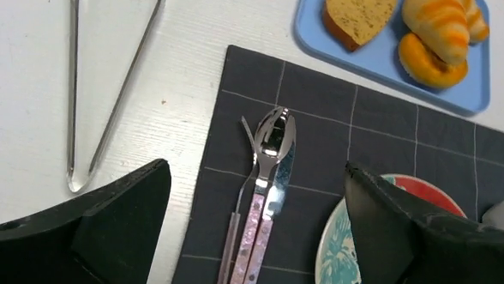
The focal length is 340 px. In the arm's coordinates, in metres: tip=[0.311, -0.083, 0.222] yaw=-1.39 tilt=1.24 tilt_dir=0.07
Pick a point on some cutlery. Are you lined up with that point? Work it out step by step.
Cutlery: at (277, 193)
Going straight down, the gripper lands at: (196, 211)
Offset right in the image ≈ 0.083 m
Offset up in the image ≈ 0.021 m
Image right, in the arm's axes = (cos(yaw), sin(yaw)) = (cos(-1.39), sin(-1.39)) = (0.180, -0.984)
Image up, in the arm's axes = (-sin(yaw), cos(yaw)) = (0.984, 0.180)
Move = offset right * image right + offset up * image up = 0.083 * (0.180, -0.984) + 0.021 * (0.984, 0.180) = (0.036, -0.078) m
New position = tip + move = (0.311, -0.083) + (0.036, -0.078) = (0.347, -0.161) m
Distance to move = sqrt(0.036^2 + (-0.078)^2) = 0.086 m
Lined up (within 0.02 m)? 0.086 >= 0.02, so no
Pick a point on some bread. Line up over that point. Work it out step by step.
Bread: at (358, 3)
Going straight down, the gripper lands at: (196, 211)
Offset right in the image ≈ 0.187 m
Offset up in the image ≈ 0.274 m
Image right, in the arm's axes = (cos(yaw), sin(yaw)) = (cos(-1.39), sin(-1.39)) = (0.180, -0.984)
Image up, in the arm's axes = (-sin(yaw), cos(yaw)) = (0.984, 0.180)
Move = offset right * image right + offset up * image up = 0.187 * (0.180, -0.984) + 0.274 * (0.984, 0.180) = (0.303, -0.135) m
New position = tip + move = (0.311, -0.083) + (0.303, -0.135) = (0.614, -0.218) m
Distance to move = sqrt(0.303^2 + (-0.135)^2) = 0.332 m
Lined up already (within 0.02 m)? 0.332 >= 0.02, so no
